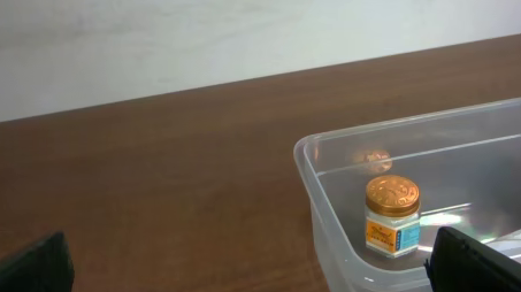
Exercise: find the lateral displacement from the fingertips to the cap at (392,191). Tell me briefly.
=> Around 10.5 centimetres to the right.
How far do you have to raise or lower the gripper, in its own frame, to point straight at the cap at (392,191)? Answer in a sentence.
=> The up/down move of the end effector in its own frame that lines it up with the cap at (392,191) is 10.2 centimetres down.
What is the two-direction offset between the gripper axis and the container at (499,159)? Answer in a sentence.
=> Go 20.9 centimetres to the right and 9.8 centimetres down.
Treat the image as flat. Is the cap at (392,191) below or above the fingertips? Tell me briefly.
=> In the image, the cap at (392,191) is above the fingertips.
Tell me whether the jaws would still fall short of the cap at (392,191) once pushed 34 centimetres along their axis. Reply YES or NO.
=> NO.
